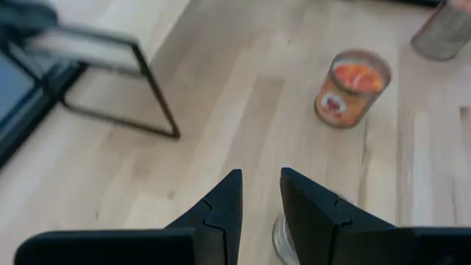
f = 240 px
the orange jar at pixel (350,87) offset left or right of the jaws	5.2 inches to the right
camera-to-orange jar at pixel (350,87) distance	11.7 inches
